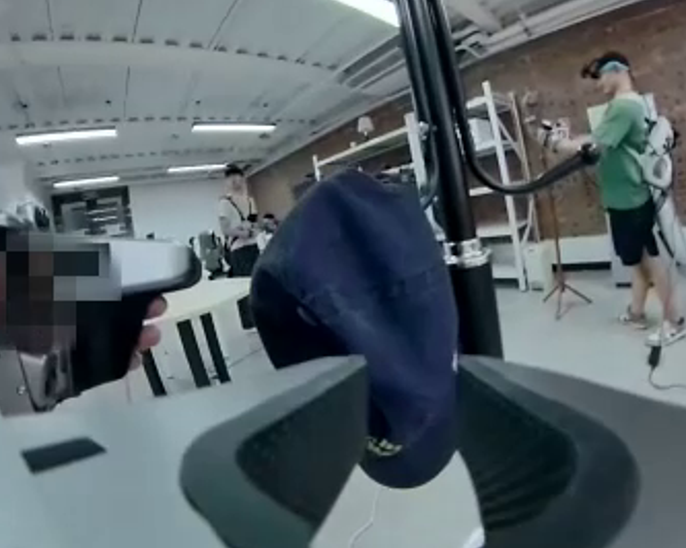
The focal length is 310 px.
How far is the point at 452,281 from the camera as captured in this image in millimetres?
272

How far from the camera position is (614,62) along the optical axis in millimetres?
993

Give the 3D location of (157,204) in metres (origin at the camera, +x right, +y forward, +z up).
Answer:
(-3.101, 4.895, 1.013)

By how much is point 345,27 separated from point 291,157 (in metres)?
2.718

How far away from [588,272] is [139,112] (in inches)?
220.86

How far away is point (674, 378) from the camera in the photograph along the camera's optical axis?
0.970m

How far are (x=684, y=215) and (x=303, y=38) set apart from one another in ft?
13.206

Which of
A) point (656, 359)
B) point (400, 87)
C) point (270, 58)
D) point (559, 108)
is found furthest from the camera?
point (400, 87)

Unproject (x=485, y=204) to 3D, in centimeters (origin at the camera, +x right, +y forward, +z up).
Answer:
(161.0, 322.8, 75.4)

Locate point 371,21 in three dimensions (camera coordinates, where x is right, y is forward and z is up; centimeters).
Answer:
(17.7, 235.8, 238.3)

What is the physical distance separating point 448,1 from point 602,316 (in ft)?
9.080

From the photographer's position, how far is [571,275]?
8.397ft

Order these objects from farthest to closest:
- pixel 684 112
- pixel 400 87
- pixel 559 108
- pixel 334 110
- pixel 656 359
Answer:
1. pixel 334 110
2. pixel 400 87
3. pixel 559 108
4. pixel 684 112
5. pixel 656 359

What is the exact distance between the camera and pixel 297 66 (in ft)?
10.216

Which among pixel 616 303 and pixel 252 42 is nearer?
pixel 616 303

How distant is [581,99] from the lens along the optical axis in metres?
2.062

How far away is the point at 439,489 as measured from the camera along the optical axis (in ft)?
3.733

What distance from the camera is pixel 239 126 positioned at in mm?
3914

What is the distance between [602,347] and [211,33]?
3846mm

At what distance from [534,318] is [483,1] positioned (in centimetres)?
294.2

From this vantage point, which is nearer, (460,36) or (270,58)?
(460,36)

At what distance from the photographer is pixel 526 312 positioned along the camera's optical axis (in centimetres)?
219.6

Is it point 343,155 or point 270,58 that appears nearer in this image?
point 270,58
